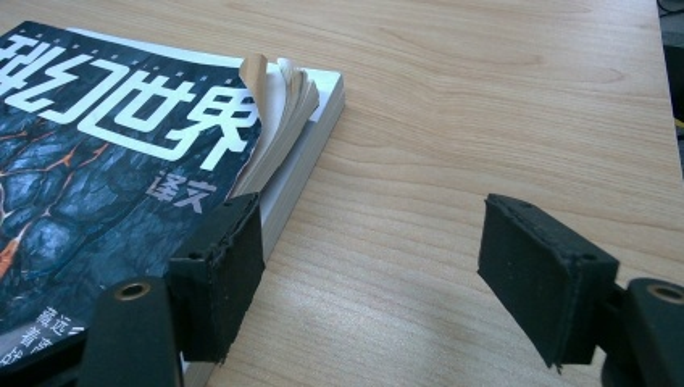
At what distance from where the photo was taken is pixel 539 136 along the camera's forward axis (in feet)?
0.57

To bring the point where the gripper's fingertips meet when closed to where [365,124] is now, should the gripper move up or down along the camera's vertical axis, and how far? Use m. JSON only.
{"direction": "up", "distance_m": 0.042}

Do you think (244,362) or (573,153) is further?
(573,153)

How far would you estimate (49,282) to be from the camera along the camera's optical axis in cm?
11.2

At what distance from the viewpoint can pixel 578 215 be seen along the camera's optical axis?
0.15 metres

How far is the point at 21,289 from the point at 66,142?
6.6cm

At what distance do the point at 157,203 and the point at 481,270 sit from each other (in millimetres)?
109

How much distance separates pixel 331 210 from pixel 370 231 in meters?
0.02

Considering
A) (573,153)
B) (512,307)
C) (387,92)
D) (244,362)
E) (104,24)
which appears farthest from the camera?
(104,24)

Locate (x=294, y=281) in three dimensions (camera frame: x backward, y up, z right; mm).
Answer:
(-140, -35, -19)

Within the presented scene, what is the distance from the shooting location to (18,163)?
144 mm

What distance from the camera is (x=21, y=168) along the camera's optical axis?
0.14 metres

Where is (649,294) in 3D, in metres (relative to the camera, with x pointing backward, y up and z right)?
(-0.061, -0.018, 0.054)

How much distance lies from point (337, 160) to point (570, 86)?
135 millimetres

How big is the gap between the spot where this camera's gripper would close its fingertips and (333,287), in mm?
42

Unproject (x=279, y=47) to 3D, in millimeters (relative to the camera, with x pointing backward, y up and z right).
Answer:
(-222, 92, -39)

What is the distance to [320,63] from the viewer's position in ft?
0.69

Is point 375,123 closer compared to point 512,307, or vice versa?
point 512,307

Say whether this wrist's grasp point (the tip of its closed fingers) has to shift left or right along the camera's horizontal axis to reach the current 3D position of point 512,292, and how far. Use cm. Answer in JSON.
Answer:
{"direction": "right", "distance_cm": 3.2}

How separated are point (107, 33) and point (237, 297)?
10.05 inches

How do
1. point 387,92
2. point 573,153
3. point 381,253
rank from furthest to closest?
point 387,92 → point 573,153 → point 381,253

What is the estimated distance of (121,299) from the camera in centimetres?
6.1

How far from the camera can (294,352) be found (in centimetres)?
12.5

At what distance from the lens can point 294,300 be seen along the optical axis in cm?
13.6

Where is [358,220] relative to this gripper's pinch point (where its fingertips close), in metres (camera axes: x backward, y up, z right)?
(-0.041, -0.005, -0.001)

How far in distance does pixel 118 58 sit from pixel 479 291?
0.670 feet

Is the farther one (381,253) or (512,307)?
(381,253)
